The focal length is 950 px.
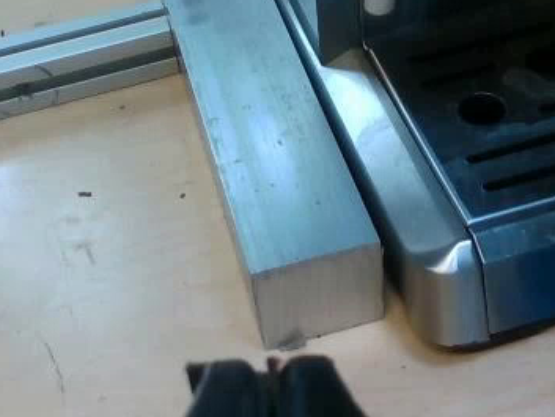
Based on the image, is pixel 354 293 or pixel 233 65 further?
pixel 233 65

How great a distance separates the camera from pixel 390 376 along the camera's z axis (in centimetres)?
37.0

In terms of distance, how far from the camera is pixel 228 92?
16.32 inches

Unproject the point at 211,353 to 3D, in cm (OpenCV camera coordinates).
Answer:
(-2.7, 5.9, 38.5)

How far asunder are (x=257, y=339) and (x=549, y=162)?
0.436 feet

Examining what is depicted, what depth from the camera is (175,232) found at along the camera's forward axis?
429mm

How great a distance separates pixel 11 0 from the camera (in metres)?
0.556

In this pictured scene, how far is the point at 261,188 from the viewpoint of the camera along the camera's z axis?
1.228 ft

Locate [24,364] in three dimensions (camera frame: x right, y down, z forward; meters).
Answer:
(-0.104, 0.064, 0.389)

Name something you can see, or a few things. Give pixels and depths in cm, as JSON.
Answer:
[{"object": "espresso machine", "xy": [519, 3], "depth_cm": 43.3}, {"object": "aluminium bar", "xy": [252, 114], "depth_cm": 40.4}]

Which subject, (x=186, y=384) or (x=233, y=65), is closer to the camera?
(x=186, y=384)

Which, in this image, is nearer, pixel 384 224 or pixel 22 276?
pixel 384 224

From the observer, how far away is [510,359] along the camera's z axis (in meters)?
0.371

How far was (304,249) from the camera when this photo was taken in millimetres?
352

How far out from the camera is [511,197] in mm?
353

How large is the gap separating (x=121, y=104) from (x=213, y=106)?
97mm

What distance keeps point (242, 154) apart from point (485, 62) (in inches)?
4.35

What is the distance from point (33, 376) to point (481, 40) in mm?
237
